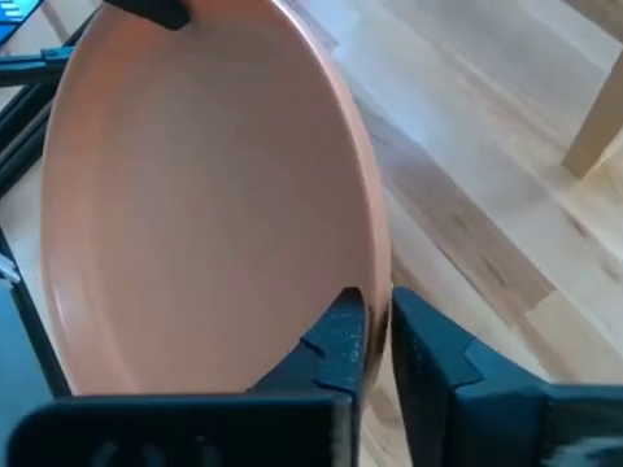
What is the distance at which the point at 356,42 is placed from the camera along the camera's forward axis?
37.8 cm

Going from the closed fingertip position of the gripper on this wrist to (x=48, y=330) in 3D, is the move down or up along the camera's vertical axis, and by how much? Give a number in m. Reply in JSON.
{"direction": "down", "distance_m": 0.082}

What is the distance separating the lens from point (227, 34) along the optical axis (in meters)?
0.142

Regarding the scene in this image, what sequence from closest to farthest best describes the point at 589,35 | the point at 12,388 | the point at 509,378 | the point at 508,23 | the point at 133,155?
the point at 509,378
the point at 133,155
the point at 589,35
the point at 508,23
the point at 12,388

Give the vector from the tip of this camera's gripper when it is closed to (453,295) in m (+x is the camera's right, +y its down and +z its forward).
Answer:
(0.089, 0.027, 0.201)

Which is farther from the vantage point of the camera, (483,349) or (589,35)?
(589,35)

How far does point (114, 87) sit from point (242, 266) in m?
0.096

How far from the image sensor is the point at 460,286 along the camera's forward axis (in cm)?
30.8

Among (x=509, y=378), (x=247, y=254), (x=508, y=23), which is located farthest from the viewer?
(x=508, y=23)

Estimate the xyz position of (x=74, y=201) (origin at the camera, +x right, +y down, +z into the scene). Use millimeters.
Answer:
(-108, -15, 199)

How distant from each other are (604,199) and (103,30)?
314 millimetres

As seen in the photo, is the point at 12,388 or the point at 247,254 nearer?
the point at 247,254

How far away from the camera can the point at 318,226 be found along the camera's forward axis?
0.129m

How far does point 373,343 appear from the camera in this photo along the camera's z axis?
95 millimetres

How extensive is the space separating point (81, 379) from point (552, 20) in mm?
392

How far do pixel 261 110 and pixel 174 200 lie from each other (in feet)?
0.193

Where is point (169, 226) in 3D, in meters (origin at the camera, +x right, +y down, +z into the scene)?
(-0.058, -0.003, 0.178)

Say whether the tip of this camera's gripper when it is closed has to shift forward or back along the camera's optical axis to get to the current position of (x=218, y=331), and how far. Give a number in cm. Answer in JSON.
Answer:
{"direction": "forward", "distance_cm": 5.4}

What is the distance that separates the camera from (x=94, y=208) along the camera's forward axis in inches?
7.81

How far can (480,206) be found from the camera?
1.026 ft

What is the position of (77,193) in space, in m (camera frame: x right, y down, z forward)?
(-0.106, -0.018, 0.198)

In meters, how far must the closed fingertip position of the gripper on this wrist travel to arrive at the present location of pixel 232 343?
0.071

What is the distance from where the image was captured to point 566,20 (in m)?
0.313

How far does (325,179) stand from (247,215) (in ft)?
0.134

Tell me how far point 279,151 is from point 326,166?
0.023 meters

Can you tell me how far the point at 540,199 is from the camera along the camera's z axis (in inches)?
11.71

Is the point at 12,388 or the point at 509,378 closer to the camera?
the point at 509,378
